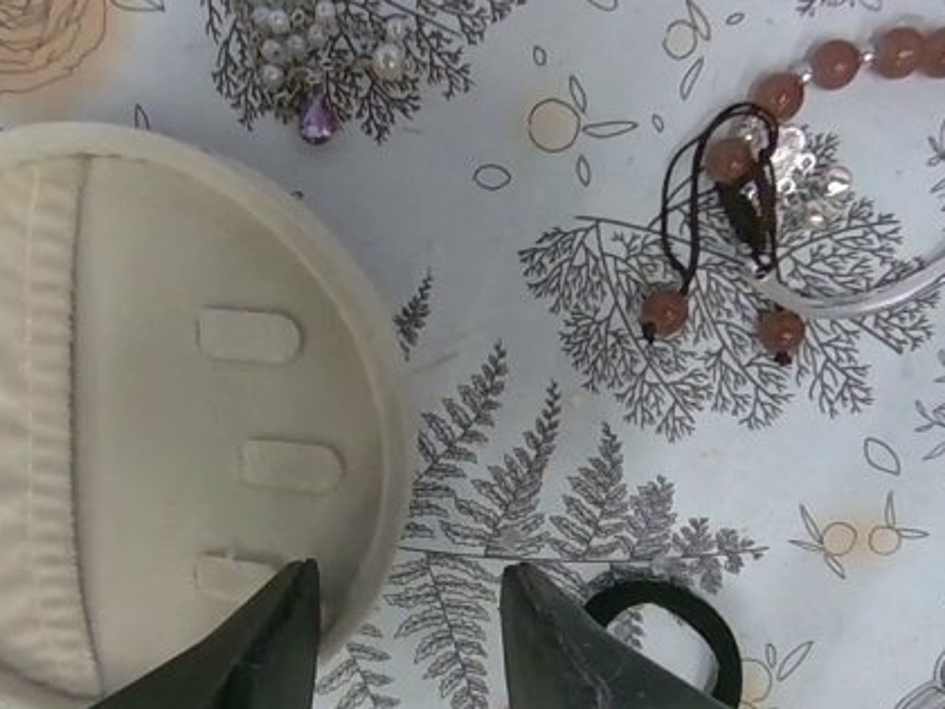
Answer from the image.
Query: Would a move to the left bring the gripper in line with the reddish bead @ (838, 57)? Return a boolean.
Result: False
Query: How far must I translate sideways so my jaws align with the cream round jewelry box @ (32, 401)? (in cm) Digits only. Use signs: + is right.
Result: -6
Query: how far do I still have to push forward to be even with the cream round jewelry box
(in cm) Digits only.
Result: 2
